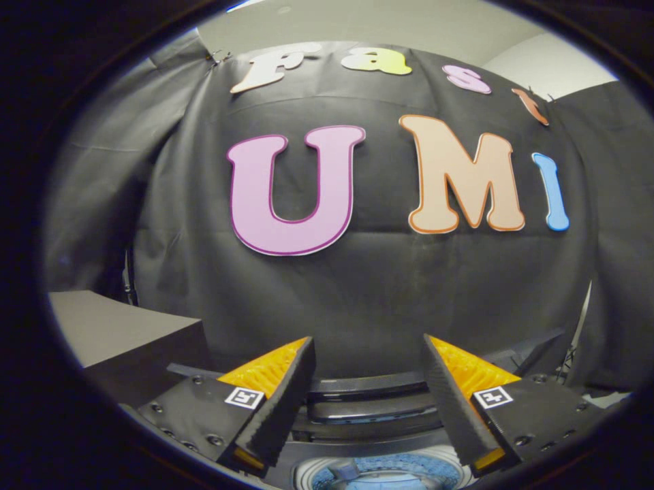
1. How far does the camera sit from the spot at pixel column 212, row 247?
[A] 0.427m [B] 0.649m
A
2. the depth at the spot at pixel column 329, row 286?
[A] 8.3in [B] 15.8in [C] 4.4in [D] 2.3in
B
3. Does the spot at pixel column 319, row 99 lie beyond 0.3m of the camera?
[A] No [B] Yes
B
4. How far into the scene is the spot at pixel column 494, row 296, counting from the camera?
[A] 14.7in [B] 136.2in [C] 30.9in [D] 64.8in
A
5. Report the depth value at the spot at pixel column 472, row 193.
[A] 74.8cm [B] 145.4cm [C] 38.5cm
C
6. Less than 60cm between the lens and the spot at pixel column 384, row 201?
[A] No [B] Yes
B
